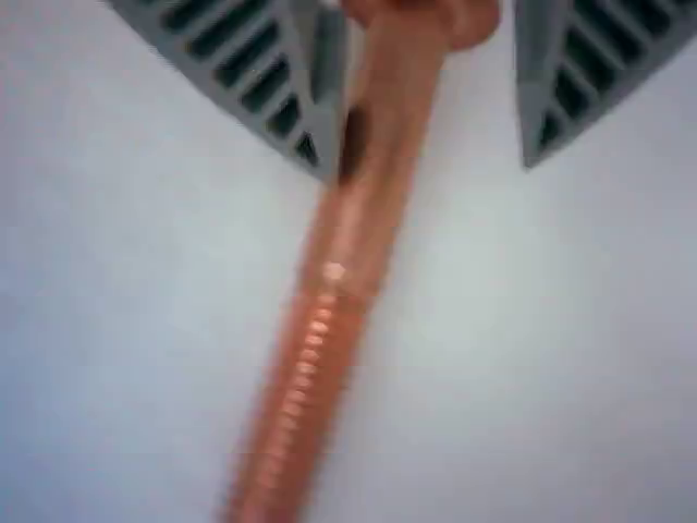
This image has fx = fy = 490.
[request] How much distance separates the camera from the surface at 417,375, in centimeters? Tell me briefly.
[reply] The surface at 417,375 has a depth from the camera of 18.5 cm.
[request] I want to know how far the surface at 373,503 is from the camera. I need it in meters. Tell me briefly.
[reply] In camera coordinates, the surface at 373,503 has a depth of 0.205 m.
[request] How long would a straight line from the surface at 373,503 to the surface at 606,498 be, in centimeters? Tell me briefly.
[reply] The distance of the surface at 373,503 from the surface at 606,498 is about 8.8 cm.
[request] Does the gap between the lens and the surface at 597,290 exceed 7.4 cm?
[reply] Yes
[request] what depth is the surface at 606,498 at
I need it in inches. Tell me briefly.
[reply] Seen from the camera, the surface at 606,498 lies at a depth of 6.5 in.
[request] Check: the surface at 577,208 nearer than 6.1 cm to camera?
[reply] No
